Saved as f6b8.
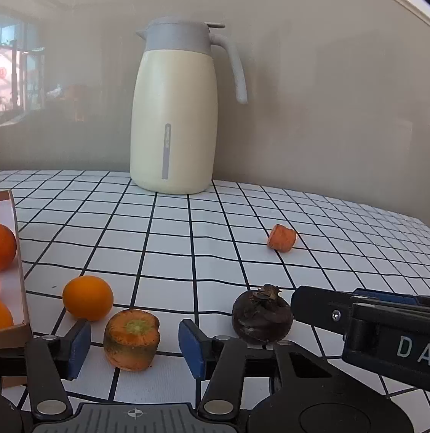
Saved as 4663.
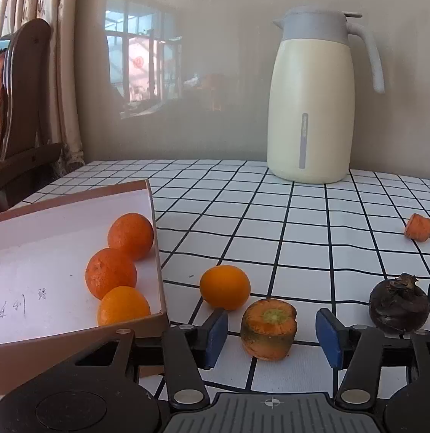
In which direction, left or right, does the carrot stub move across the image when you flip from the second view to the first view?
left
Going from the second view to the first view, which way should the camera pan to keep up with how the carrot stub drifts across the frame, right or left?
left
